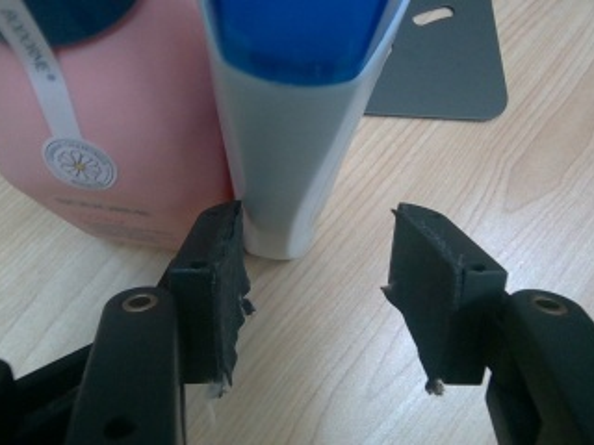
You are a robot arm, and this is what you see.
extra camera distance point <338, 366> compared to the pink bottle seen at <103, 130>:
0.08 m.
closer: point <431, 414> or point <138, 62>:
Point <138, 62>.
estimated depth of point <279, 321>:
0.17 m.
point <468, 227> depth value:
0.19 m.
